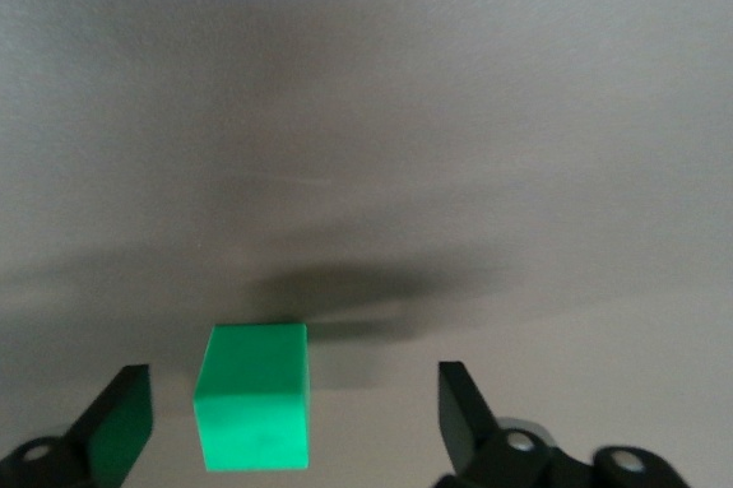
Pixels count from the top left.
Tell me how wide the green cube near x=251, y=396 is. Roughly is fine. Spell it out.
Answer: Four centimetres
